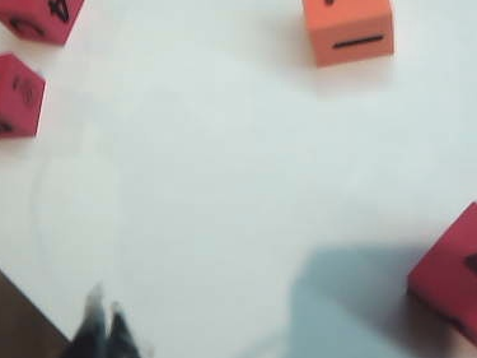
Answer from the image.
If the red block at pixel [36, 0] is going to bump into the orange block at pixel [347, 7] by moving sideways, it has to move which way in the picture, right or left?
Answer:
Right.
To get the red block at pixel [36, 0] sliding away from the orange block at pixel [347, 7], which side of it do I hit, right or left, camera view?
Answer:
Right.
